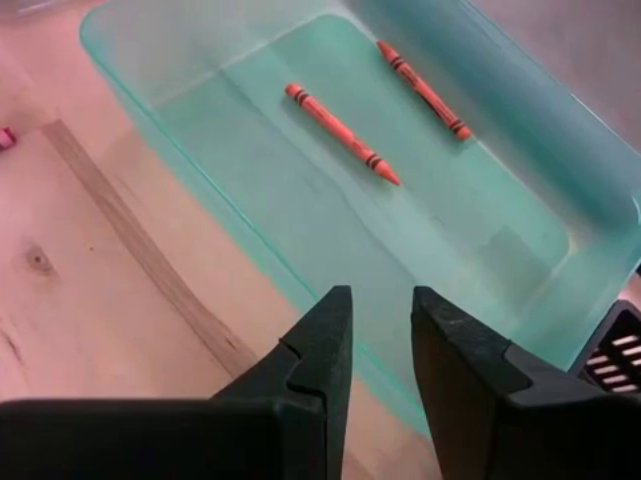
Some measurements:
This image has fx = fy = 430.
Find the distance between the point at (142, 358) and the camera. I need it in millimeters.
About 211 mm.

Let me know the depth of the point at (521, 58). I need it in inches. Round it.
Its depth is about 9 in.

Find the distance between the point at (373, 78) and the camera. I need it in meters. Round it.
0.29 m or so.

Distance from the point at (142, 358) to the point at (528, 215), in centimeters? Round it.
Straight line: 24 cm.

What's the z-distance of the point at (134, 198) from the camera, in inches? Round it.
9 in from the camera.

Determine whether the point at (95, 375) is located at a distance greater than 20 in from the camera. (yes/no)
no

